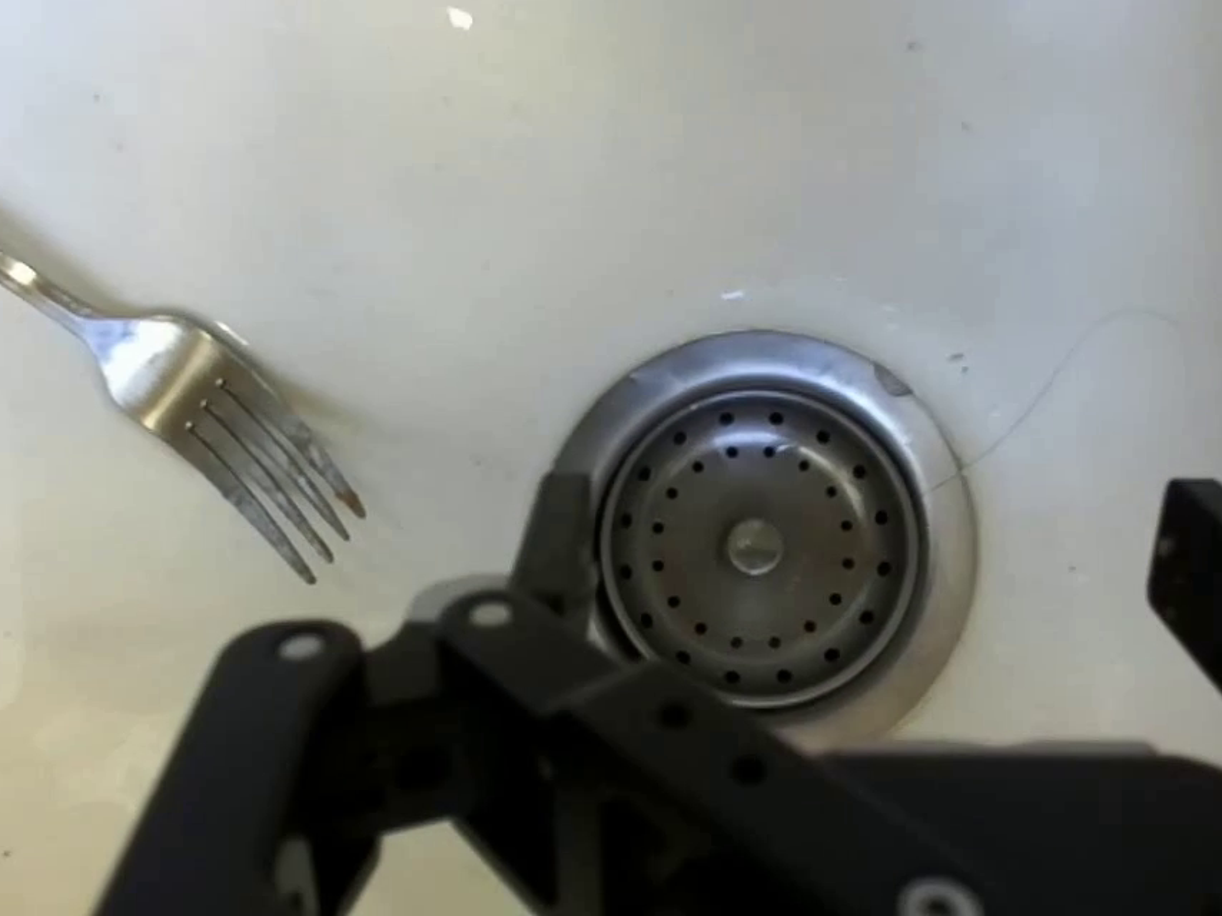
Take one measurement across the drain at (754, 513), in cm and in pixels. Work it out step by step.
True size ≈ 11.0 cm
Endpoints: (573, 429), (968, 613)
Size in the image = √((968 − 573)² + (613 − 429)²) = 436 px
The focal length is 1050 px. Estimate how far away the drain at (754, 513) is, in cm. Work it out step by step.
Depth = focal length × true size ÷ size in the image = 1050 × 11.0 ÷ 436 = 26.5 cm
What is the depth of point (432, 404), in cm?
25.2
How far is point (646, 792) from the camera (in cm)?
8.4
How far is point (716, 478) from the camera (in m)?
0.263
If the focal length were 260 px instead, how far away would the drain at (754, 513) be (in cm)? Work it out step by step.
Depth = focal length × true size ÷ size in the image = 260 × 11.0 ÷ 436 = 6.6 cm
